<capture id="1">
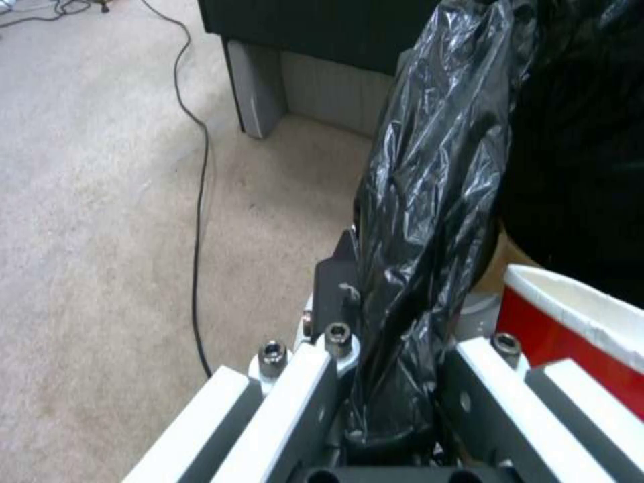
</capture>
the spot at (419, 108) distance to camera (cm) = 13
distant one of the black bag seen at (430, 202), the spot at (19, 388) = spot at (19, 388)
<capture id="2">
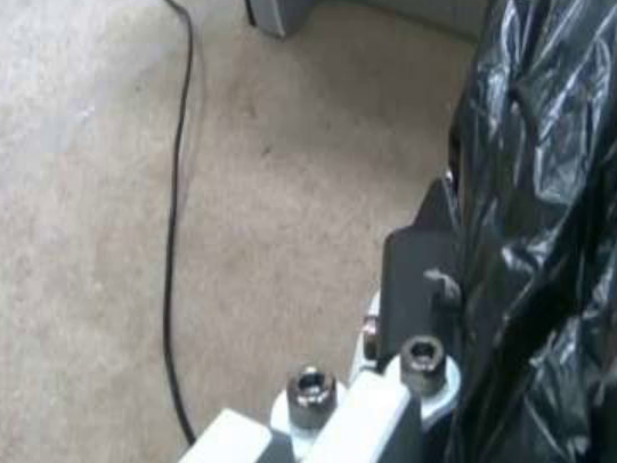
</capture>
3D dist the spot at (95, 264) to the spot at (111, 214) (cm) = 5
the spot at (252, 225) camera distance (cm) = 64
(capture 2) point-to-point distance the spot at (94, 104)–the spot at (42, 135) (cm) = 7
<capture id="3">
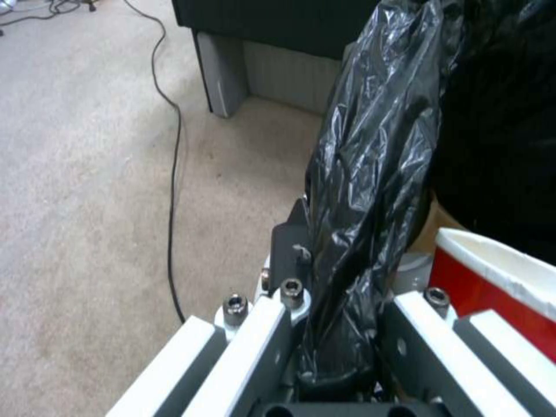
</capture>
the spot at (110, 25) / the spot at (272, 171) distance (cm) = 118
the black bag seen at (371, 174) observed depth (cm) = 11
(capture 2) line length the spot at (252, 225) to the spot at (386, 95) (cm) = 22
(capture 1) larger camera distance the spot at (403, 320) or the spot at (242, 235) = spot at (242, 235)
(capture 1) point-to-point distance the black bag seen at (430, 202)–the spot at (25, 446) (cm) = 58
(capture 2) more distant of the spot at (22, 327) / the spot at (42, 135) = spot at (42, 135)
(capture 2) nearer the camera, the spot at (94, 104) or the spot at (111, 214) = spot at (111, 214)
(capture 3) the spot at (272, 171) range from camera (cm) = 68
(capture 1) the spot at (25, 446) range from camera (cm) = 44
